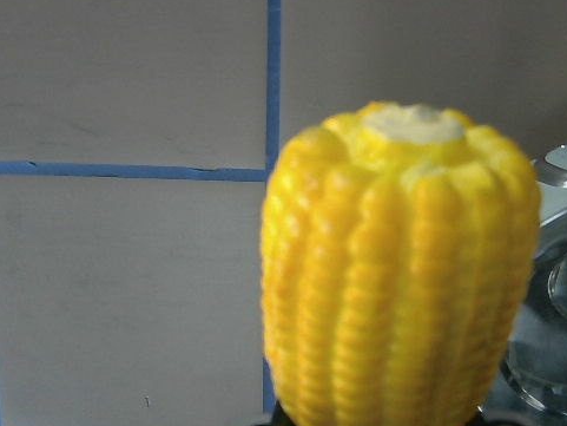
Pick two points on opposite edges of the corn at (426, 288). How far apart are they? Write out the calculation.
True size ≈ 4.9 cm
Opposite edges: (262, 288), (525, 288)
Size in pixels = 525 - 262 = 263 px
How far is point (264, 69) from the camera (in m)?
0.402
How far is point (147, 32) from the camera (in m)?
0.404
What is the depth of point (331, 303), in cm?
9.3
